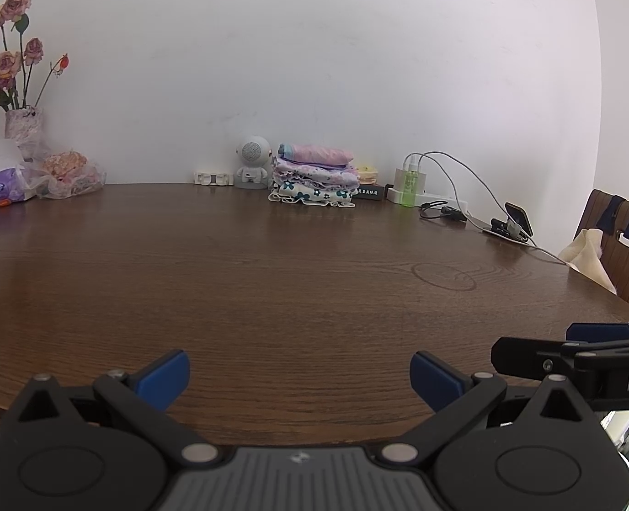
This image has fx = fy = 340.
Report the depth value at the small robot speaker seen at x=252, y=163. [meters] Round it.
0.80

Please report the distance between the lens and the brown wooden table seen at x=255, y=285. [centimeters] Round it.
29

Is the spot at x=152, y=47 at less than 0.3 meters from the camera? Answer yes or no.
no

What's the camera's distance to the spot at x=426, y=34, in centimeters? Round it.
79

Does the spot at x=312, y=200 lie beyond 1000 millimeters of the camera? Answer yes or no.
no

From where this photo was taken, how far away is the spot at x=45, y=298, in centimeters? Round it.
22

